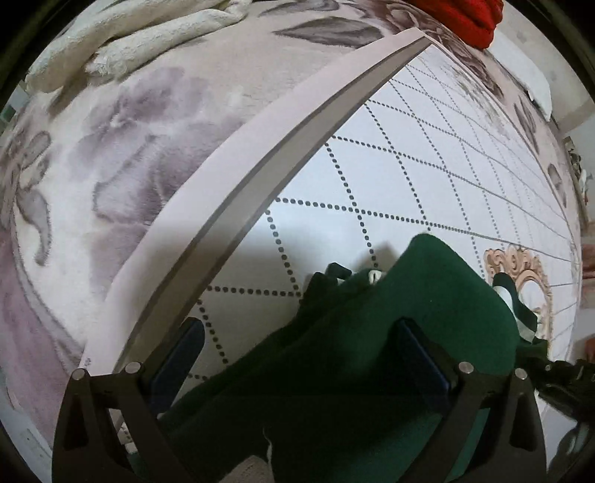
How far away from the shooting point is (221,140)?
0.459 feet

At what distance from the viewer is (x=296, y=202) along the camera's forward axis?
0.141m

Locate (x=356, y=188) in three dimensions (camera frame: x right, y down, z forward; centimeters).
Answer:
(3.9, -4.4, 15.0)

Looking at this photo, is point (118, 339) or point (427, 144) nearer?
point (118, 339)

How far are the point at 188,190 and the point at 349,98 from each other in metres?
0.153

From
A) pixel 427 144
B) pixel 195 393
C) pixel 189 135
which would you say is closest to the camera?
pixel 195 393

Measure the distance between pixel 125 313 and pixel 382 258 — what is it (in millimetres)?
176

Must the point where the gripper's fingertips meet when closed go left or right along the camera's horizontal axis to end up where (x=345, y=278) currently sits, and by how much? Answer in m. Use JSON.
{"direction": "right", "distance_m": 0.029}

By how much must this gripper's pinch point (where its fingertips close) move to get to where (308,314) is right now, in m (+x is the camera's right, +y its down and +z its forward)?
(0.005, 0.002, -0.002)

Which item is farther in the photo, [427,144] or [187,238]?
[427,144]

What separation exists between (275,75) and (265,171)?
0.350ft

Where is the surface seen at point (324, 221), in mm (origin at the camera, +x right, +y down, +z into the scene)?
(16, -19, 142)

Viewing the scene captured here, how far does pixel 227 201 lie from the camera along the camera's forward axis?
0.440 ft

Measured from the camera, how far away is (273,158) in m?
0.143

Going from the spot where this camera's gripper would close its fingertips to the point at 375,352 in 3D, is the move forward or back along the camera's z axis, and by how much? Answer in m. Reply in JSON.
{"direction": "back", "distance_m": 0.026}

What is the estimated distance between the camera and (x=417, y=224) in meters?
0.156

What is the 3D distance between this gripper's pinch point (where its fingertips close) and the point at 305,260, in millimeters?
30

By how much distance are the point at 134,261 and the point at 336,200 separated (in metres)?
0.139

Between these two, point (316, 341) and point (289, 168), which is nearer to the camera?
point (316, 341)

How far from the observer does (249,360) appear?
0.120m

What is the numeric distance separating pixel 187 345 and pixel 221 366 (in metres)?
0.042

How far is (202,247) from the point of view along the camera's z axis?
127mm

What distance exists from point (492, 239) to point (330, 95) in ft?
0.703

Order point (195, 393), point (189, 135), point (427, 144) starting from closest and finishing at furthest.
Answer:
point (195, 393) → point (189, 135) → point (427, 144)

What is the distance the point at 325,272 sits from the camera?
13.8 centimetres

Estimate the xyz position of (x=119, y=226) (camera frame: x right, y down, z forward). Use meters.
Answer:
(-0.123, -0.018, 0.120)

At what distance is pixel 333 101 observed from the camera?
160mm
